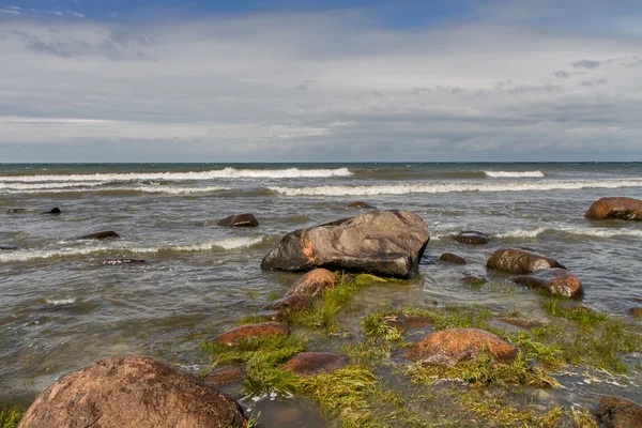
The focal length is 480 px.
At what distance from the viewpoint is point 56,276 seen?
10.5m

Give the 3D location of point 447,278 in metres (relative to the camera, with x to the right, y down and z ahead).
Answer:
(2.82, 1.44, 10.65)

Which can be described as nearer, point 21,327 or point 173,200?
point 21,327

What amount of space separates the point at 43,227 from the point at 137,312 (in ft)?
39.9

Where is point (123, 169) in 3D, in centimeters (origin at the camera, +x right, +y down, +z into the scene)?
(-2847, -640, 6906)

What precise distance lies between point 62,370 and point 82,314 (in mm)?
2329

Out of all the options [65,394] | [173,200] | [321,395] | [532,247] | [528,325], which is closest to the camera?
[65,394]

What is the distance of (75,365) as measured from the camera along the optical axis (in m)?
6.12

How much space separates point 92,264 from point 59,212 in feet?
40.2

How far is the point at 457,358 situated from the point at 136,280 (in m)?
7.22

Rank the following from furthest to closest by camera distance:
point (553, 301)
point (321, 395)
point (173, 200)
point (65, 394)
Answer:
point (173, 200)
point (553, 301)
point (321, 395)
point (65, 394)

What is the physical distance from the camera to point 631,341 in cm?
670

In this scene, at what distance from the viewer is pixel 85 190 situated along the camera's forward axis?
33.2 metres

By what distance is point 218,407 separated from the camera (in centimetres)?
418

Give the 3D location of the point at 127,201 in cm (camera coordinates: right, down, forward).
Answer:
(-1102, -70, 2731)

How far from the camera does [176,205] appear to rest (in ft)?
81.4

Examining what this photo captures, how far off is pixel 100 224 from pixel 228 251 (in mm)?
7936

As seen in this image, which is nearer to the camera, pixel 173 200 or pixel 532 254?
pixel 532 254

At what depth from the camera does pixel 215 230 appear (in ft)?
55.7

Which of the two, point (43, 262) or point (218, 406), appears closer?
point (218, 406)

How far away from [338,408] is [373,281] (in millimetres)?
5632

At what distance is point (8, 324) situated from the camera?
300 inches

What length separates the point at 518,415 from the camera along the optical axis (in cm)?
463
